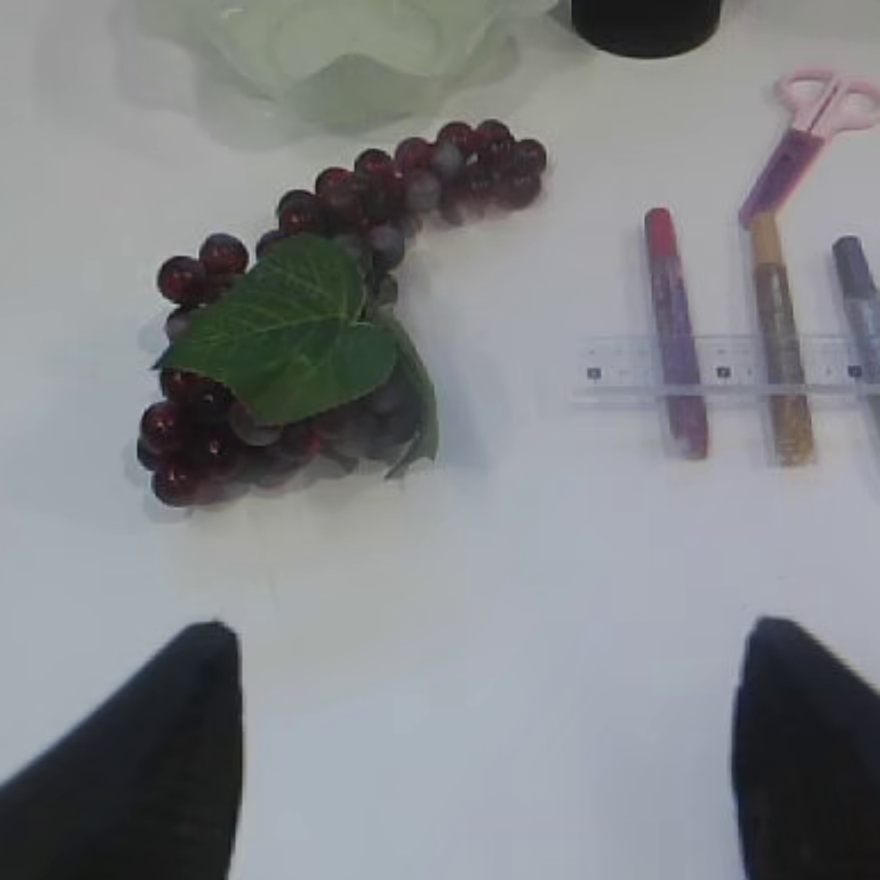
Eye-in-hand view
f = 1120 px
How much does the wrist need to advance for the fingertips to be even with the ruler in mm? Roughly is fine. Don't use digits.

Three hundred nineteen millimetres

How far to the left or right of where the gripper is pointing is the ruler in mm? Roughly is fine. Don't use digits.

Right fifty-five millimetres

